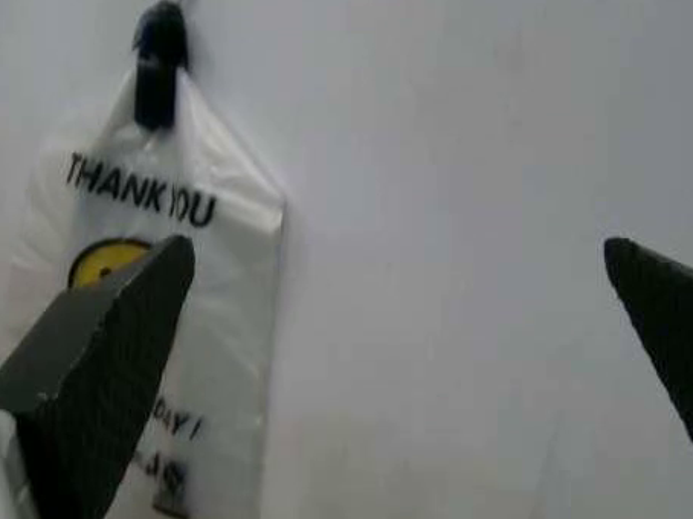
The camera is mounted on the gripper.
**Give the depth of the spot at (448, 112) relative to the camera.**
approx. 39.7 cm

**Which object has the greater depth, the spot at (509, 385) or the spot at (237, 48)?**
the spot at (237, 48)

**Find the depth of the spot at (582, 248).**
approx. 36.8 cm

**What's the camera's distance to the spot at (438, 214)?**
approx. 40.2 cm

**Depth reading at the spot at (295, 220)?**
approx. 44.1 cm

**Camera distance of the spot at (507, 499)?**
approx. 39.1 cm

